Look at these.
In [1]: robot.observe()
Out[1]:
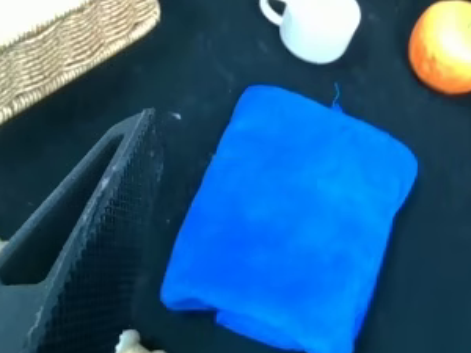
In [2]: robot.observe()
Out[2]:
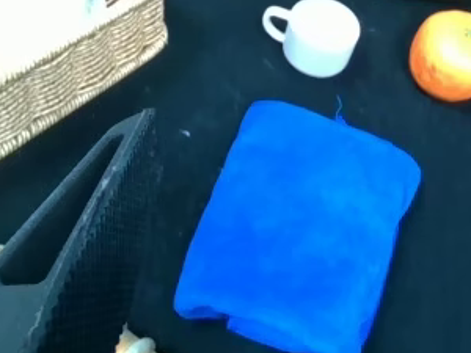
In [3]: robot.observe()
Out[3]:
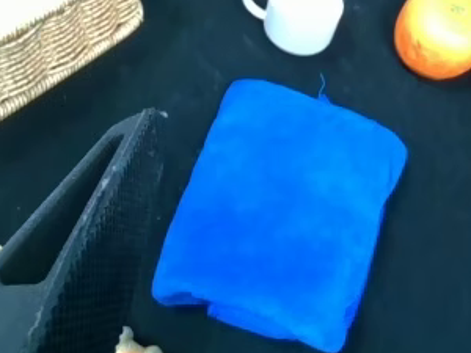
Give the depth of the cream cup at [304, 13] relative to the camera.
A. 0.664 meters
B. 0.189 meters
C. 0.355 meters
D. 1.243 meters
C
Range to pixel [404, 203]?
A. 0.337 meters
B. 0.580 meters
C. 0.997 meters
A
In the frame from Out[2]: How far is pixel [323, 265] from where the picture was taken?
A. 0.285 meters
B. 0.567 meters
A
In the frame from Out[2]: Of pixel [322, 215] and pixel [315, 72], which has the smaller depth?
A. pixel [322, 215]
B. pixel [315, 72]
A
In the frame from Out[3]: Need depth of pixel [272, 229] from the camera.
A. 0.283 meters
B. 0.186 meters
A
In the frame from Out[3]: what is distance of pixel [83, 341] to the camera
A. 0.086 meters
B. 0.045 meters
A
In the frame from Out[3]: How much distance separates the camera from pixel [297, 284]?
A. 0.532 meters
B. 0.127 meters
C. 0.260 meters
C
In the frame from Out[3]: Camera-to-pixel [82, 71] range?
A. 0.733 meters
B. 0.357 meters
B
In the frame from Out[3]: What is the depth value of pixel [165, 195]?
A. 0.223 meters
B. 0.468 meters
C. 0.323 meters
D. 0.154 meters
C
